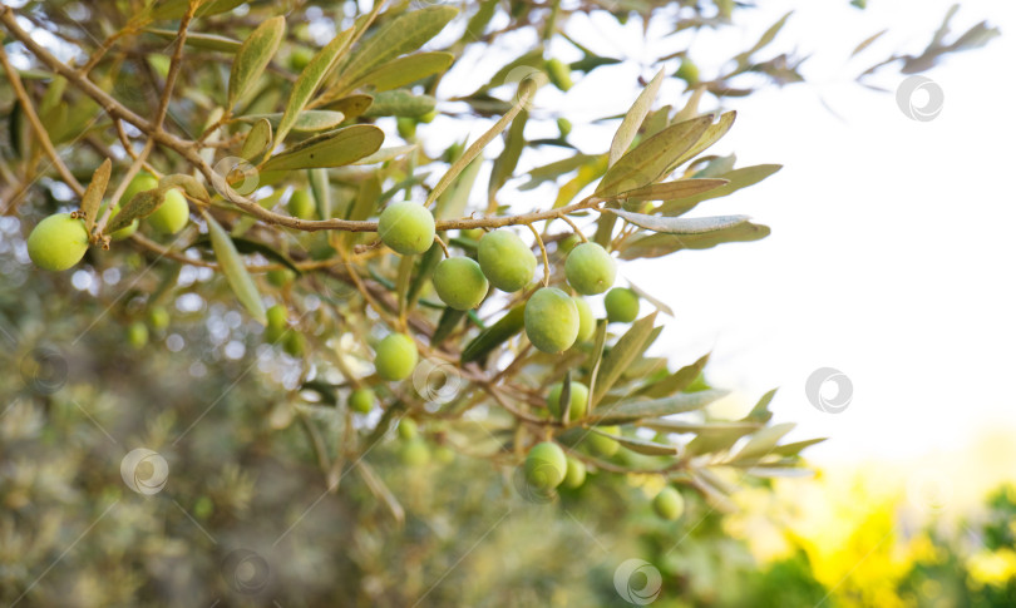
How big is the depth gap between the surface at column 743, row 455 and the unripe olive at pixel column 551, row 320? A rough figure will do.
12 centimetres
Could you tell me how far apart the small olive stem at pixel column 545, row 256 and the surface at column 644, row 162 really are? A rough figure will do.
4 centimetres
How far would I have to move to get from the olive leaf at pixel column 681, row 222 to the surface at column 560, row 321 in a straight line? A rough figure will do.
5 centimetres
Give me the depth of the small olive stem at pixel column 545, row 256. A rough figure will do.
25 centimetres
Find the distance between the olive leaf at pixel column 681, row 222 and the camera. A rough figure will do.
25 centimetres
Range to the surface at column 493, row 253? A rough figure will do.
25 centimetres
